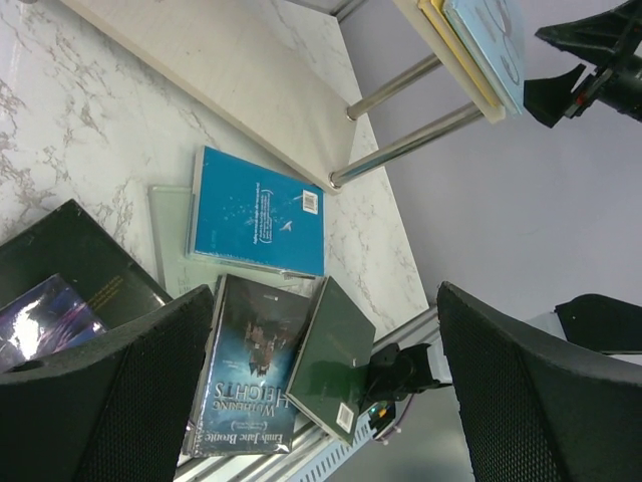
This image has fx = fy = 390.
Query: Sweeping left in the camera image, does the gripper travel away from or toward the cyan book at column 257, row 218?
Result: toward
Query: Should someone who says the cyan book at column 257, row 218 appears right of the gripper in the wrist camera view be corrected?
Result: yes
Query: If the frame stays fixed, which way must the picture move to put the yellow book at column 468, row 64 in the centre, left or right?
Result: left
